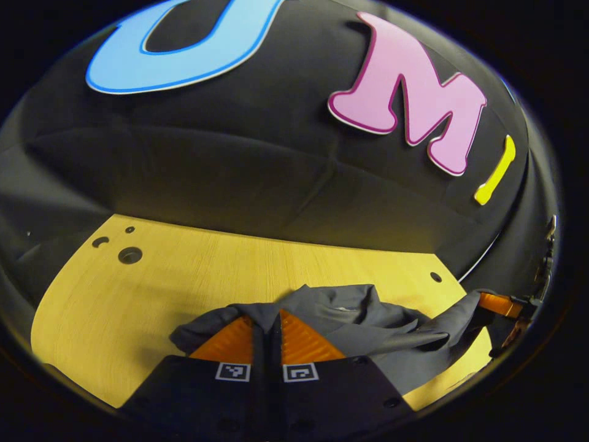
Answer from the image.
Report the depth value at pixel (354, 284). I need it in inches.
The camera is 16.2 inches from pixel (354, 284).

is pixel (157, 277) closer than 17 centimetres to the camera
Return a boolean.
False

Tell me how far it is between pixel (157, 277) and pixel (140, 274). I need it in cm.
Roughly 3.6 centimetres in a straight line.

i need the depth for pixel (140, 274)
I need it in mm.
258 millimetres from the camera.

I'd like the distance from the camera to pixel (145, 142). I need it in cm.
Pixel (145, 142) sits about 20.9 centimetres away.

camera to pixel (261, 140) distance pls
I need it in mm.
Approximately 249 millimetres.

